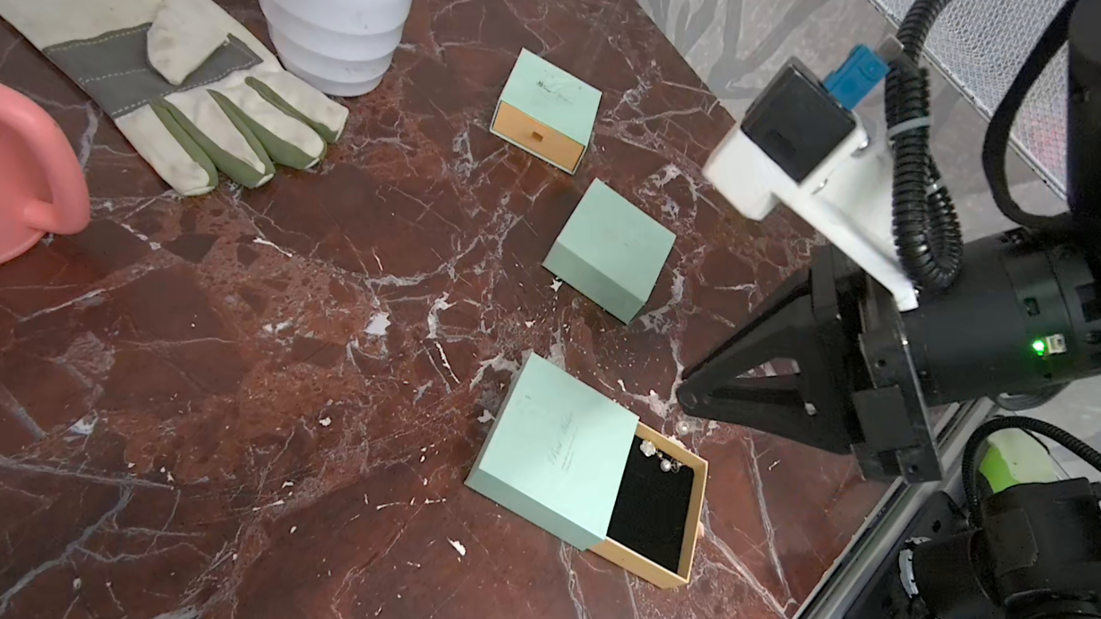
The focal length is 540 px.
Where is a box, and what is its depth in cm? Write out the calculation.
Pixel: (546, 110)
Edge pixels: (504, 89), (591, 134)
Apparent size = sqrt((591 - 504)^2 + (134 - 89)^2) = 98 px
Physical size: about 9.1 cm
Distance from the camera = focal length * physical size / apparent size = 540 * 9.1 / 98 = 50.1 cm
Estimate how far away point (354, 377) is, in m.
0.364
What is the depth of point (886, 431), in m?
0.198
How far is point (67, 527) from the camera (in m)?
0.274
